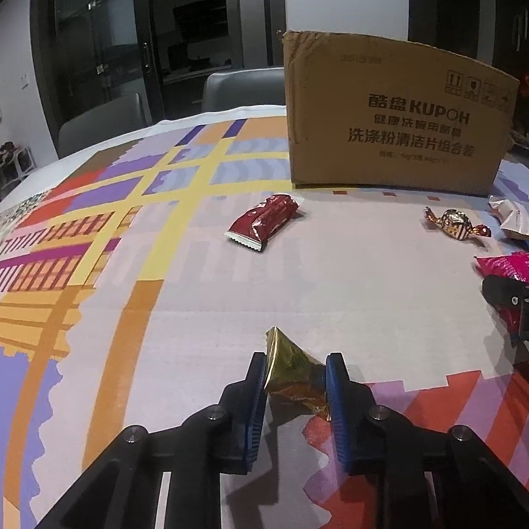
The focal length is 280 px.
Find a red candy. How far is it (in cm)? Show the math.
Pixel: (251, 230)
Endpoints: (251, 209), (276, 231)
Apparent size = √((276 − 251)² + (231 − 209)²) = 33 px
Actual size ≈ 2.5 cm
Distance = focal length × actual size / apparent size = 280 × 2.5 / 33 = 21.2 cm
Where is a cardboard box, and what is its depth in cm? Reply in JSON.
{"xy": [378, 110], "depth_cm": 19.2}
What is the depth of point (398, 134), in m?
0.21
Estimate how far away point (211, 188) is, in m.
0.27
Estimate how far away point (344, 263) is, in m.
0.19
